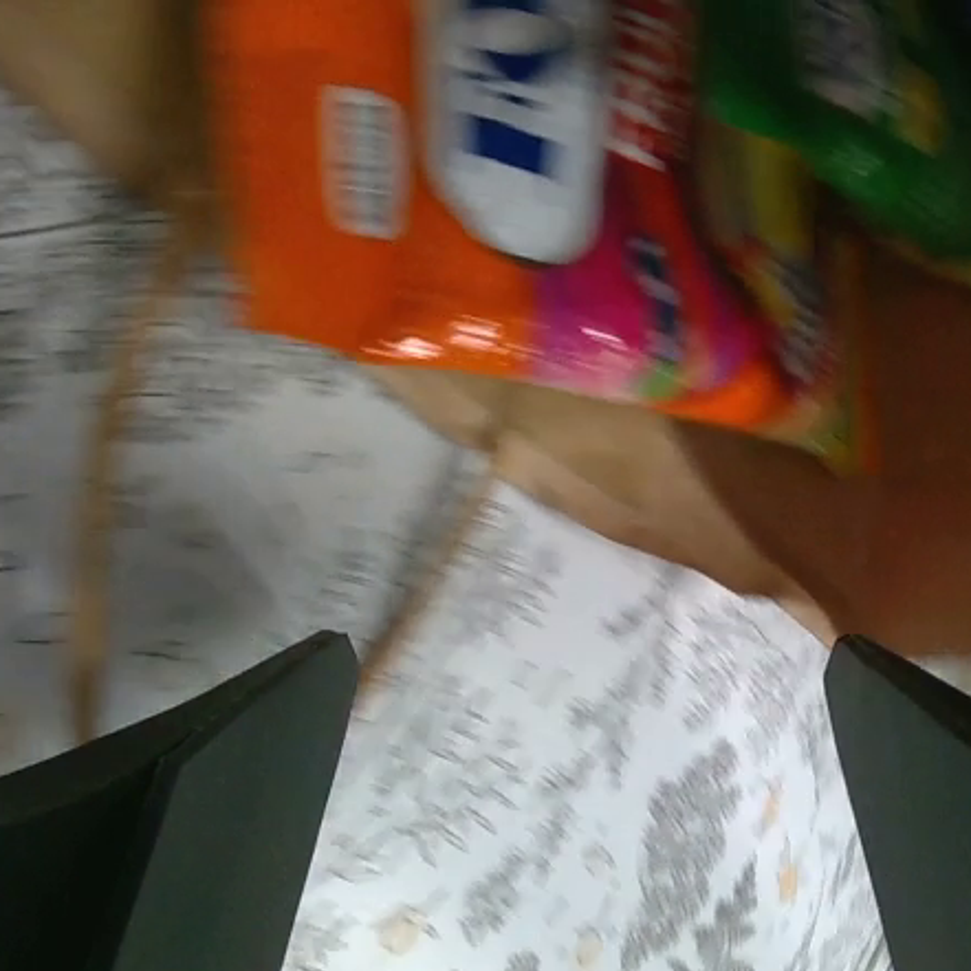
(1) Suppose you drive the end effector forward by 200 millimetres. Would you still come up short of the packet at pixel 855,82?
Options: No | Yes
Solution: No
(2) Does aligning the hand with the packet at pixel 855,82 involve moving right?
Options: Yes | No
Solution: Yes
